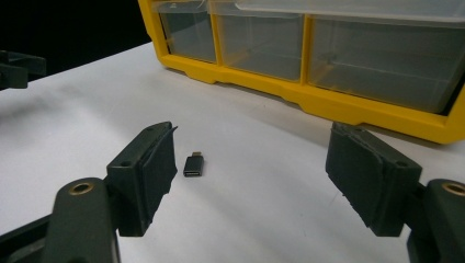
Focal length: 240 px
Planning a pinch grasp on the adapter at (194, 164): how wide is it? 15 millimetres.
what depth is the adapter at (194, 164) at 198 millimetres.
